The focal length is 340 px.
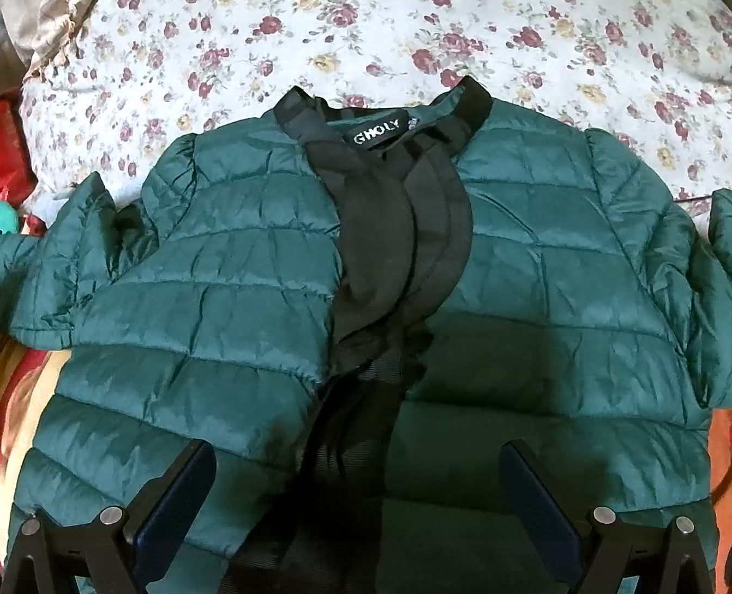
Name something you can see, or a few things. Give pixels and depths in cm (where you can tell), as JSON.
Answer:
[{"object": "floral bedspread", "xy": [403, 26]}, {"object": "dark green quilted jacket", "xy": [240, 310], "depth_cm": 18.5}]

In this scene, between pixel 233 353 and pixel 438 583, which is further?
pixel 233 353

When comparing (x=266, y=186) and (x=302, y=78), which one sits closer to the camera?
(x=266, y=186)

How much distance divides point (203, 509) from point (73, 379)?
0.484 ft

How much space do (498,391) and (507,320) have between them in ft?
0.129

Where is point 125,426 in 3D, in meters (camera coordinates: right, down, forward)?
(-0.132, 0.066, 0.139)

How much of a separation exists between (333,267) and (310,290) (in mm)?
19

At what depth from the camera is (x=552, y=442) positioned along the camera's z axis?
122mm

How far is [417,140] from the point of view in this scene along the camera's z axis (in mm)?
220

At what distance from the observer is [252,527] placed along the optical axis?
0.355ft

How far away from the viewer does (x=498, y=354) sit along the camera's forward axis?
0.154 meters

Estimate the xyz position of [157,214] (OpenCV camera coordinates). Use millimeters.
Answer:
(-187, -82, 259)

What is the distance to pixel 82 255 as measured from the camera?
0.671ft

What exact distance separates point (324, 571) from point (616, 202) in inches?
10.58

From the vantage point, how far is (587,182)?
190 millimetres

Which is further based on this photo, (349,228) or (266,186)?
(266,186)

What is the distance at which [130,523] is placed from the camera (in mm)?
50

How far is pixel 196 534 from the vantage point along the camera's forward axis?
0.104 metres
